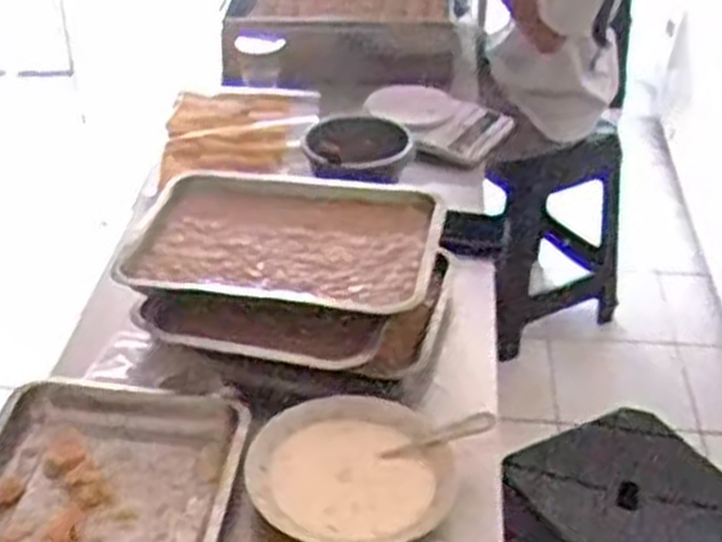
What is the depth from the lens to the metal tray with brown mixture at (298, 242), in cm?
109.5
